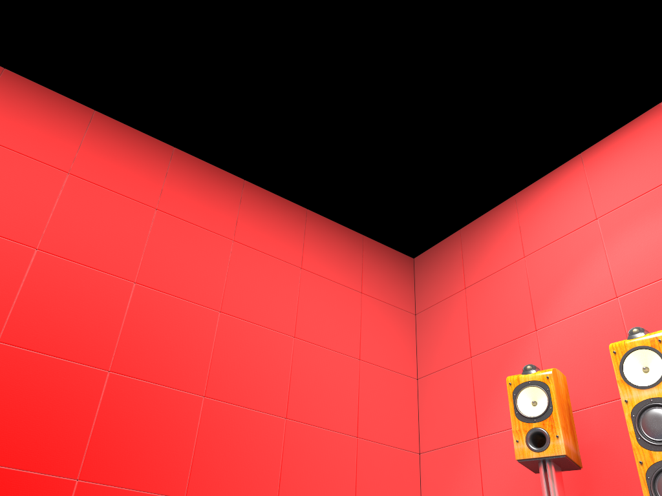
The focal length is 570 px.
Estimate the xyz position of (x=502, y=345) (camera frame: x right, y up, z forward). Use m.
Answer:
(1.02, -0.58, 3.42)

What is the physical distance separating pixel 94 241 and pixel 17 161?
22.2 inches

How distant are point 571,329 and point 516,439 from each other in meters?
0.91

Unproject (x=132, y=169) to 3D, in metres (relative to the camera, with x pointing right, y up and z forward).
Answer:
(-1.17, 0.46, 3.36)

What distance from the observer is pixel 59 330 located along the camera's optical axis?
8.94 ft

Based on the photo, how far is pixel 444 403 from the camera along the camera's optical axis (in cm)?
364

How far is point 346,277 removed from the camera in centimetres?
399

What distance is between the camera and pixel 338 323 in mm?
3754

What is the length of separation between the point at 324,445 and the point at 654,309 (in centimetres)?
187

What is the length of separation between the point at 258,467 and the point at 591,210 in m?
2.31

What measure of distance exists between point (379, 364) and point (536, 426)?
152 cm

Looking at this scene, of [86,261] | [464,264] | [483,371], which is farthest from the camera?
[464,264]

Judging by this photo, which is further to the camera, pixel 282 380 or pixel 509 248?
pixel 509 248

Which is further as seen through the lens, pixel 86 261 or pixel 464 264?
pixel 464 264

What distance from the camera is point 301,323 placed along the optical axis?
11.7 feet

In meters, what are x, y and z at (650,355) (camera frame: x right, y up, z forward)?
(1.17, -0.39, 2.10)

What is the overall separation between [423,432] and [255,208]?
5.98ft

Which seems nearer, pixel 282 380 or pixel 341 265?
pixel 282 380

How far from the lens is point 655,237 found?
9.34ft

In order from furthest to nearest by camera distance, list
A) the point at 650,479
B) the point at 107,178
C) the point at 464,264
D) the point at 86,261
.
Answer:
the point at 464,264
the point at 107,178
the point at 86,261
the point at 650,479

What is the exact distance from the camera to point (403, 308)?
4178 millimetres

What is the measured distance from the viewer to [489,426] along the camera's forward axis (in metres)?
3.28

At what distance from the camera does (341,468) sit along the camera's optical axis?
10.8 ft
